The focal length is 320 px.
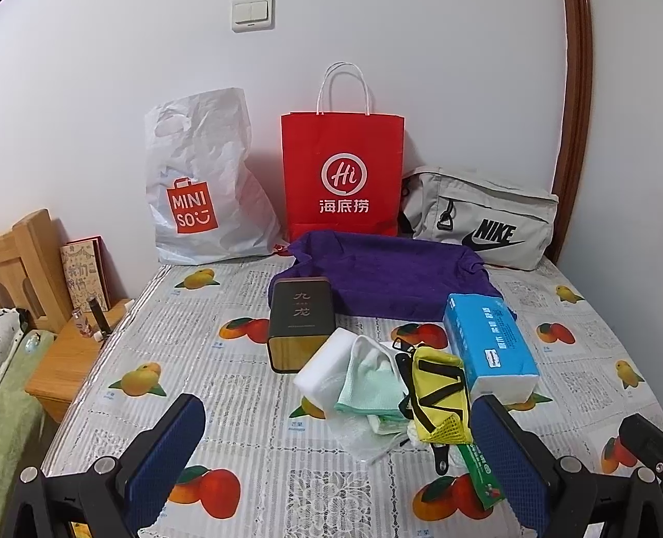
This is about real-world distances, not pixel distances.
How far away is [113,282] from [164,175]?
0.519m

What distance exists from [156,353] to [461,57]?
0.843 meters

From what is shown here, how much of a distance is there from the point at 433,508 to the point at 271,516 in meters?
0.151

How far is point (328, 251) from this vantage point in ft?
2.051

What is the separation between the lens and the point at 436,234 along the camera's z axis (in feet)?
2.040

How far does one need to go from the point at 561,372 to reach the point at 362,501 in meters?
0.344

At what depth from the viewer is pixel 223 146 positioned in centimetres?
48.6

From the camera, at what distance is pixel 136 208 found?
70.6 cm

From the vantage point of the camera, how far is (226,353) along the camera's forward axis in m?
0.401

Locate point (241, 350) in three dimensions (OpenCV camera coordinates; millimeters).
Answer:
(-122, 109, 407)

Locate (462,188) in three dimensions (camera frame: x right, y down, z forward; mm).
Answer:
(260, -168, 585)

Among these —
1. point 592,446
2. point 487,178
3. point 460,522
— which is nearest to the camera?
point 460,522

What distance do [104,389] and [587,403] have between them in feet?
2.180

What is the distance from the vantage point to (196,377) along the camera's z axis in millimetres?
360

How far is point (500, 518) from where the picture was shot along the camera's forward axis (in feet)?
0.651

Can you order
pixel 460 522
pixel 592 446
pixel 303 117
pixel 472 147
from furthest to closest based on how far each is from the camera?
pixel 472 147 > pixel 303 117 > pixel 592 446 > pixel 460 522

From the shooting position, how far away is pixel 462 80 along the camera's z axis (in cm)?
60.2

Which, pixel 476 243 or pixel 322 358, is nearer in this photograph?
pixel 322 358

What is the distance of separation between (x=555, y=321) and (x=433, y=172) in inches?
14.45

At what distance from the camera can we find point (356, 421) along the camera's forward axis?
0.302 metres

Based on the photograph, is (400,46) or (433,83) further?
(433,83)

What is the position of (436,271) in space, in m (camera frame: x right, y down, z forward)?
(0.197, 0.002, 0.577)

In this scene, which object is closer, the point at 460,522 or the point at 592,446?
the point at 460,522
